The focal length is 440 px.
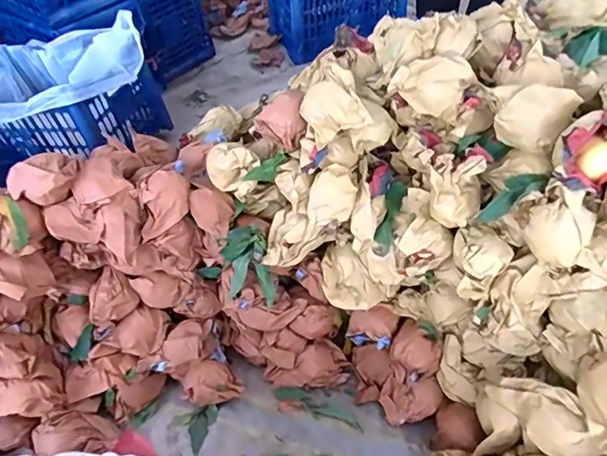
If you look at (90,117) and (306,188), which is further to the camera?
(90,117)

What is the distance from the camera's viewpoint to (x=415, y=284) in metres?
0.69

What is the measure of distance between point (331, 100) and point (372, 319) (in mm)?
345

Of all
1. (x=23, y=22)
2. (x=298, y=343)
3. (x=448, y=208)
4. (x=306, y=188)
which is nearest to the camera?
(x=448, y=208)

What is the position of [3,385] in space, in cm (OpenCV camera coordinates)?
(-45.6, 23.9, 67.0)

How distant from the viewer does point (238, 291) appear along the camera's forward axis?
67.7 cm

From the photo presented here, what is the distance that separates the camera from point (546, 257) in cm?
52.2

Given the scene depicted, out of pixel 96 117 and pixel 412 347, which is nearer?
pixel 412 347

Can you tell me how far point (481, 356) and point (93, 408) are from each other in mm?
615

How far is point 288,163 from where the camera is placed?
678mm

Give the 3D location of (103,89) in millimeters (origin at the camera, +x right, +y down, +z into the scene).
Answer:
(-447, -310, 987)

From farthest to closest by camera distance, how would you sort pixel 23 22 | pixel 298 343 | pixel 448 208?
pixel 23 22 → pixel 298 343 → pixel 448 208

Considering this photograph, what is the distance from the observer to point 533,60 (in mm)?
549

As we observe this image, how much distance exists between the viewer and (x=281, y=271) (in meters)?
0.71

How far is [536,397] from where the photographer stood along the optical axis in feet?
1.75

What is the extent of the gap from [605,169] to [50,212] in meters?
0.76

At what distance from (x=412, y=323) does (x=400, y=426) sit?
0.532 feet

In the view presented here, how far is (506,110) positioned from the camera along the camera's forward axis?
1.688 feet

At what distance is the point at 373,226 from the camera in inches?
25.29

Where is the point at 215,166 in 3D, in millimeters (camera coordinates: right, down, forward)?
(-133, -93, 669)

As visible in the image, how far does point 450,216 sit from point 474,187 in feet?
0.15

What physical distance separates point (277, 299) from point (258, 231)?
4.78 inches

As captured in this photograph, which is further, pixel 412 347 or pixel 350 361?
pixel 350 361
